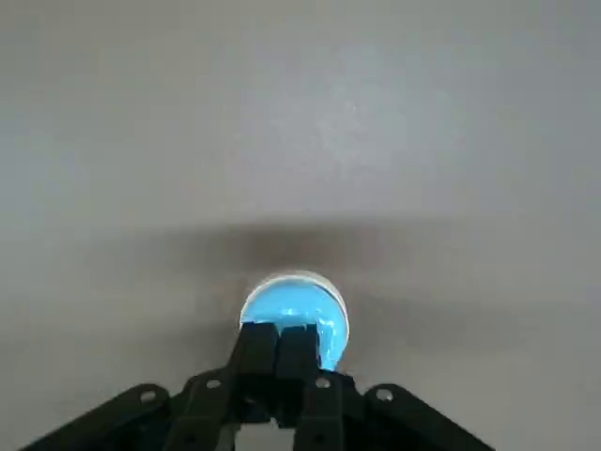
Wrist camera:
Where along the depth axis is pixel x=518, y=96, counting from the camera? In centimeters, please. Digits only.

19.7

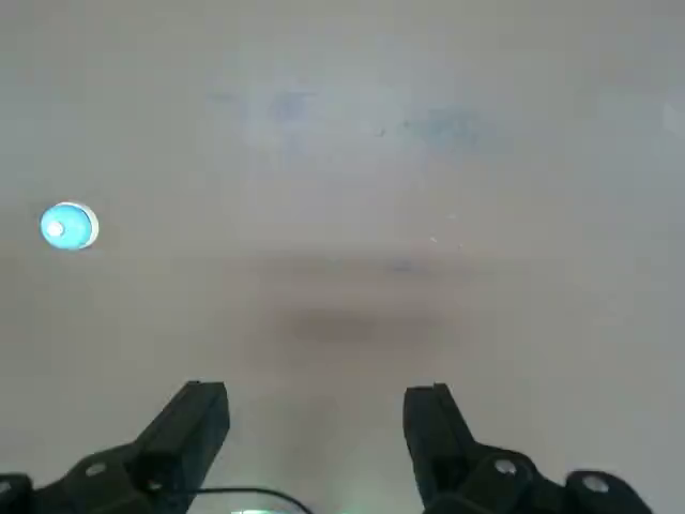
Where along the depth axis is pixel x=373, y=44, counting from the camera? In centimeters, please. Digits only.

51.9

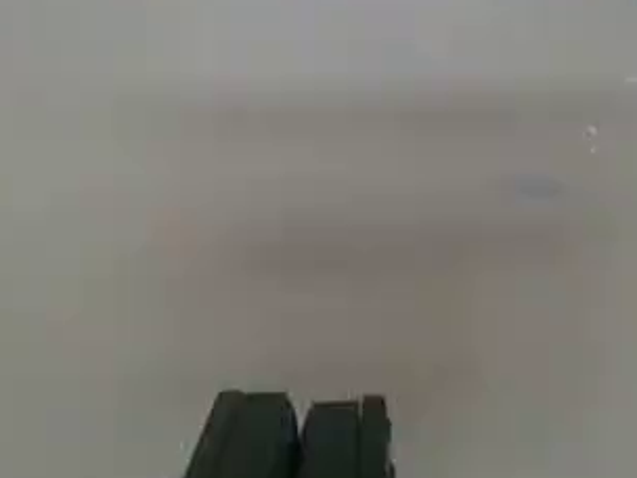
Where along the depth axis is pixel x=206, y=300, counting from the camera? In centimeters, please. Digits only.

58.1

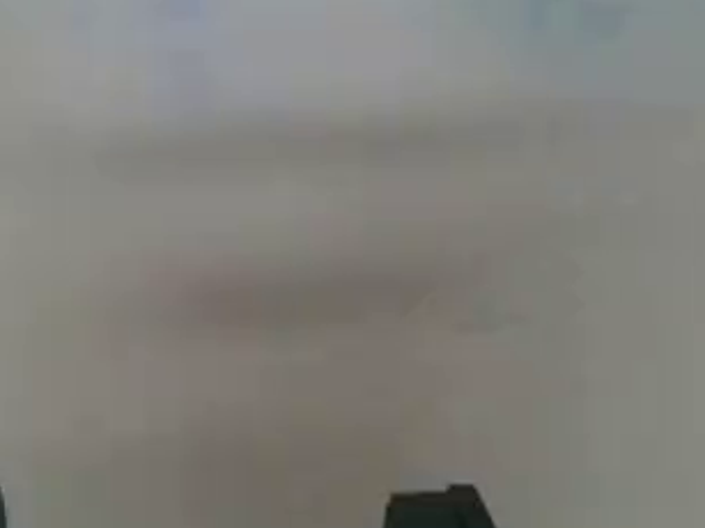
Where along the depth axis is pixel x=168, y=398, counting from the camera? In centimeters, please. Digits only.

55.2

